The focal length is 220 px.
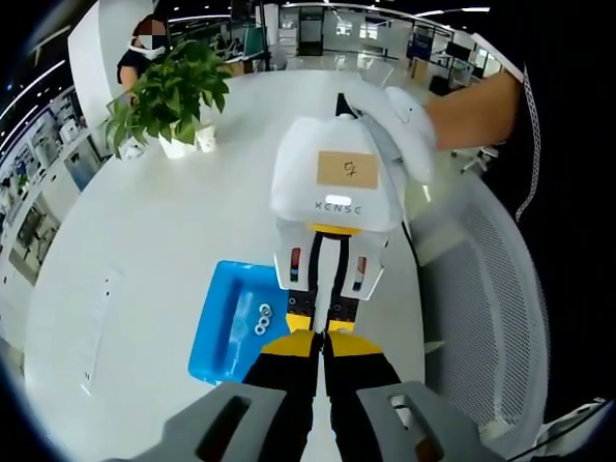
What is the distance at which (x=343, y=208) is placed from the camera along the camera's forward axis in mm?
86

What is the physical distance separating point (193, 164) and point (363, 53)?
219.76 inches

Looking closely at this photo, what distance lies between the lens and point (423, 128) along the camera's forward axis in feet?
0.248

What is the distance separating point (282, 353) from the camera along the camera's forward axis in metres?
0.081

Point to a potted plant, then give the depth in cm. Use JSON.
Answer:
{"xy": [172, 92], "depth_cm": 35.3}

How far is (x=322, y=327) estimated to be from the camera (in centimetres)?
28.2

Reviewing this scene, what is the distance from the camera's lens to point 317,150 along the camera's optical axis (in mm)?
89

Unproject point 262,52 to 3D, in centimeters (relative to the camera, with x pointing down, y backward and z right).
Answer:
(-136.3, -123.6, -37.2)

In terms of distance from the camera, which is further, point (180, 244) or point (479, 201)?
point (180, 244)

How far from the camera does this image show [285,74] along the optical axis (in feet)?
4.007

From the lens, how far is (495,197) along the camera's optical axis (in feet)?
0.753

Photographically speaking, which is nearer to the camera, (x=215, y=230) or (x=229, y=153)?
(x=215, y=230)

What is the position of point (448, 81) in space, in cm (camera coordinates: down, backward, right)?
(-332.1, -320.4, 301.7)

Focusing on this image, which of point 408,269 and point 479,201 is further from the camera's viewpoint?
point 408,269

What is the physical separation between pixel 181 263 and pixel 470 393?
19.55 inches

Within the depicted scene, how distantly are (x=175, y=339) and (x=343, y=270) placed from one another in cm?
28.8

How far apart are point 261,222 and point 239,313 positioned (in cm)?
17.3

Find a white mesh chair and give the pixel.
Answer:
(492,284)

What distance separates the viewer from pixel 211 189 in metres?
0.465

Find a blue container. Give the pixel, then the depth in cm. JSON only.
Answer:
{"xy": [214, 348], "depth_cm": 25.3}
